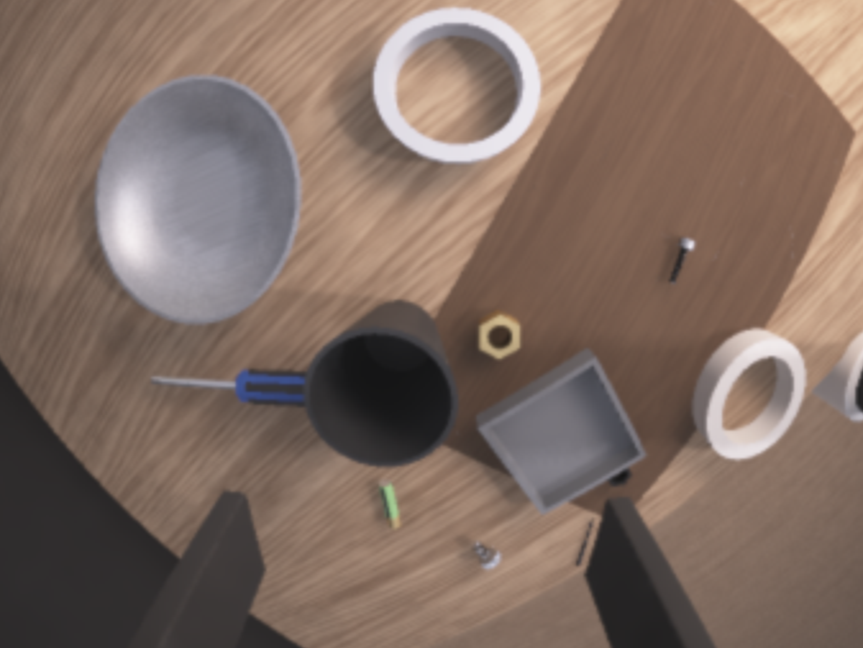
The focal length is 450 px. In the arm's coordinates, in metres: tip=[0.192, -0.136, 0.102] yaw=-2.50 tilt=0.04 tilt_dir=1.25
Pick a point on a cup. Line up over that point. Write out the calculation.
Cup: pixel (382, 388)
Spot straight below the gripper: (436, 354)
Offset right in the picture ≈ -0.034 m
Offset up in the picture ≈ -0.049 m
Picture right, in the arm's axes = (cos(yaw), sin(yaw)) = (cos(-2.50), sin(-2.50)) = (-0.801, -0.598)
Picture up, in the arm's axes = (-sin(yaw), cos(yaw)) = (0.598, -0.801)
Move = offset right × picture right + offset up × picture up = -0.034 × (-0.801, -0.598) + (-0.049) × (0.598, -0.801) = (-0.002, 0.060) m
Target = tip + move = (0.192, -0.136) + (-0.002, 0.060) = (0.190, -0.076) m
Length of the move = √((-0.002)² + 0.060²) = 0.060 m
Lined up before the move (within 0.02 m)? 0.060 ≥ 0.02, so no
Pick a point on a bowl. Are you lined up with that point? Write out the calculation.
Bowl: pixel (198, 198)
Spot straight below the gripper: (436, 354)
Offset right in the picture ≈ -0.166 m
Offset up in the picture ≈ 0.073 m
Picture right, in the arm's axes = (cos(yaw), sin(yaw)) = (cos(-2.50), sin(-2.50)) = (-0.801, -0.598)
Picture up, in the arm's axes = (-sin(yaw), cos(yaw)) = (0.598, -0.801)
Move = offset right × picture right + offset up × picture up = -0.166 × (-0.801, -0.598) + 0.073 × (0.598, -0.801) = (0.177, 0.041) m
Target = tip + move = (0.192, -0.136) + (0.177, 0.041) = (0.369, -0.095) m
Length of the move = √(0.177² + 0.041²) = 0.182 m
Lined up (within 0.02 m)? 0.182 ≥ 0.02, so no
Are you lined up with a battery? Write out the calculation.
Battery: pixel (390, 503)
Spot straight below the gripper: (436, 354)
Offset right in the picture ≈ -0.034 m
Offset up in the picture ≈ -0.158 m
Picture right, in the arm's axes = (cos(yaw), sin(yaw)) = (cos(-2.50), sin(-2.50)) = (-0.801, -0.598)
Picture up, in the arm's axes = (-sin(yaw), cos(yaw)) = (0.598, -0.801)
Move = offset right × picture right + offset up × picture up = -0.034 × (-0.801, -0.598) + (-0.158) × (0.598, -0.801) = (-0.067, 0.147) m
Target = tip + move = (0.192, -0.136) + (-0.067, 0.147) = (0.125, 0.011) m
Length of the move = √((-0.067)² + 0.147²) = 0.162 m
Lined up (within 0.02 m)? 0.162 ≥ 0.02, so no
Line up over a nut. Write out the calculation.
Nut: pixel (508, 341)
Spot straight below the gripper: (436, 354)
Offset right in the picture ≈ 0.045 m
Offset up in the picture ≈ -0.024 m (measured parallel to the ground, though from here the point appears above the landing spot)
Picture right, in the arm's axes = (cos(yaw), sin(yaw)) = (cos(-2.50), sin(-2.50)) = (-0.801, -0.598)
Picture up, in the arm's axes = (-sin(yaw), cos(yaw)) = (0.598, -0.801)
Move = offset right × picture right + offset up × picture up = 0.045 × (-0.801, -0.598) + (-0.024) × (0.598, -0.801) = (-0.050, -0.008) m
Target = tip + move = (0.192, -0.136) + (-0.050, -0.008) = (0.142, -0.144) m
Length of the move = √((-0.050)² + (-0.008)²) = 0.051 m
Lined up before the move (within 0.02 m)? 0.051 ≥ 0.02, so no
